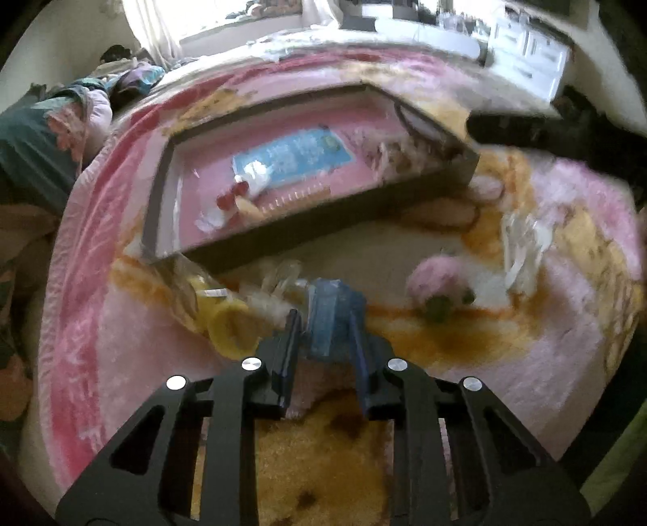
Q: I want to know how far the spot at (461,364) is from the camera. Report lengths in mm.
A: 122
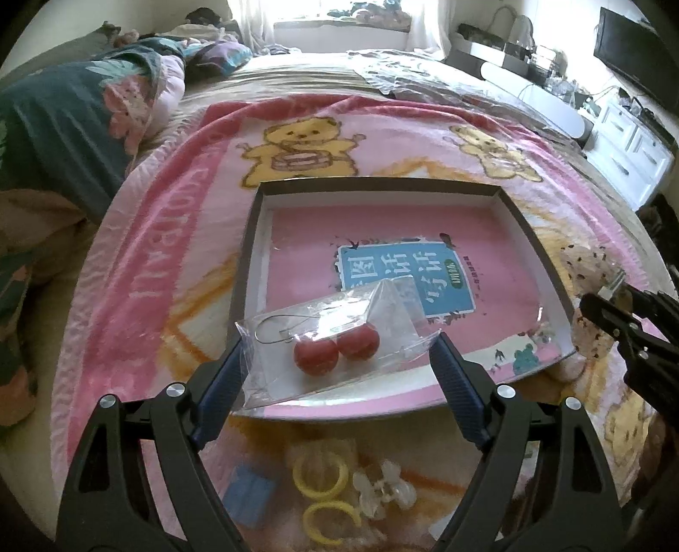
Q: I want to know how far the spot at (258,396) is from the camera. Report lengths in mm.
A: 109
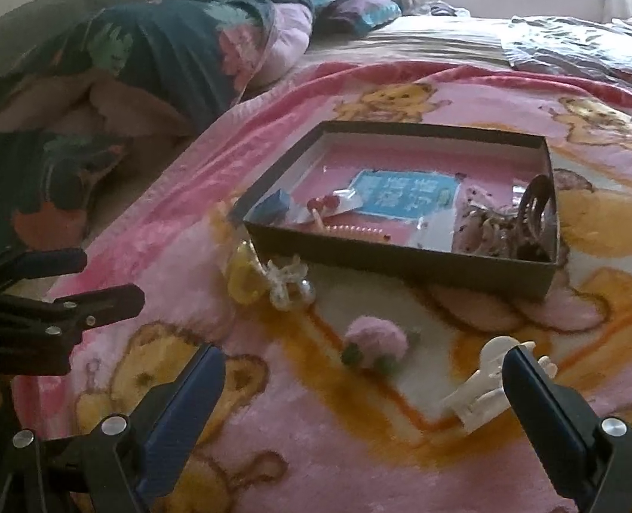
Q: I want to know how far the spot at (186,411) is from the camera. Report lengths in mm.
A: 90
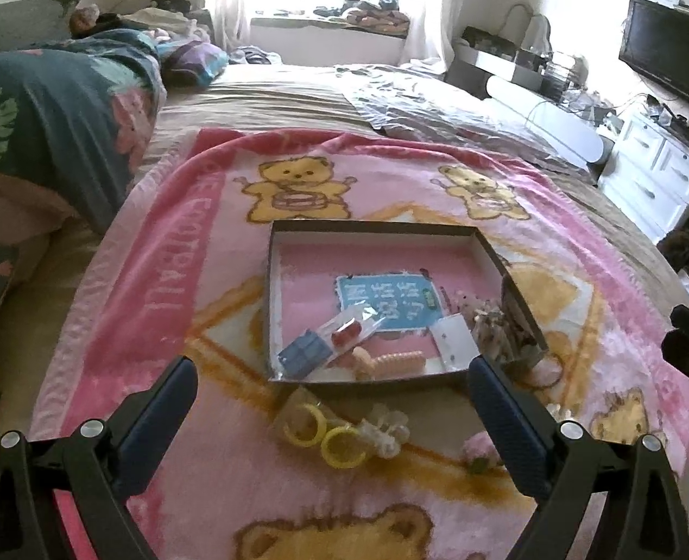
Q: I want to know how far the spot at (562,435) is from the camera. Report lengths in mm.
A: 65
